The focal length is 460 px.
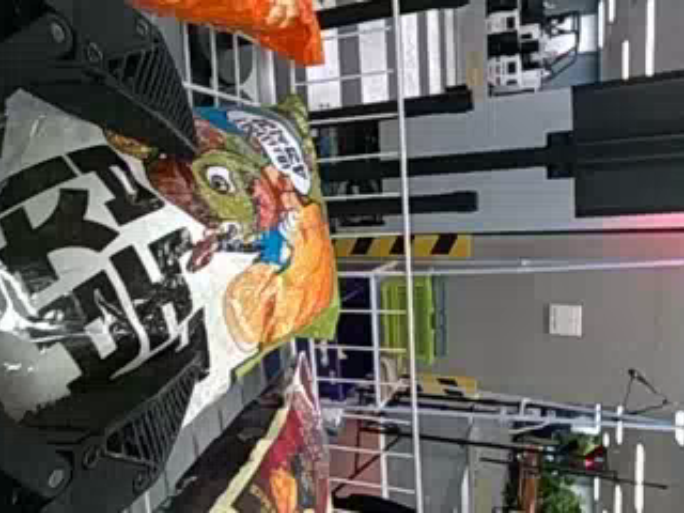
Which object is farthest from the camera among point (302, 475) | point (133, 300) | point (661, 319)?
point (661, 319)

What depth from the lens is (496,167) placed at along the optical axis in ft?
3.707

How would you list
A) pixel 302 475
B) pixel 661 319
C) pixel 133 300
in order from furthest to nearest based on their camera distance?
pixel 661 319 → pixel 302 475 → pixel 133 300

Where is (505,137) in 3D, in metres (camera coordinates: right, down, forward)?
(0.665, -0.482, 1.834)

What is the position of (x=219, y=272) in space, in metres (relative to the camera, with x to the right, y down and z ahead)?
(-0.051, 0.007, 0.196)

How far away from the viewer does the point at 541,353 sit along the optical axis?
1861 mm

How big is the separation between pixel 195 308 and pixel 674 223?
1955 mm

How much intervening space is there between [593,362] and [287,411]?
1.847 m

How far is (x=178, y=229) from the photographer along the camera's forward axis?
179 mm

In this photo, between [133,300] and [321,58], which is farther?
[321,58]

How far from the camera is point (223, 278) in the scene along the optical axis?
0.650 feet

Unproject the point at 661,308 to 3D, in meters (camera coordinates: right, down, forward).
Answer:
(1.205, 0.198, 1.658)

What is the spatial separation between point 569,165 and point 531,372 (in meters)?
1.117

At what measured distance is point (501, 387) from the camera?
194.9 centimetres

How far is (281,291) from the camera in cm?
23.4

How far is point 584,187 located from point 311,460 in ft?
3.578

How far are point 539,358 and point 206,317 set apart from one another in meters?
1.926

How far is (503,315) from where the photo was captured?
191.3 cm

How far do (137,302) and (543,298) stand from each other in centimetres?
190.1

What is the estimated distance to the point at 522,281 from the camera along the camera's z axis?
6.112 feet

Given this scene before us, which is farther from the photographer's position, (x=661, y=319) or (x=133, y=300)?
(x=661, y=319)

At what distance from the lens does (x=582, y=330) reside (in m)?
1.785
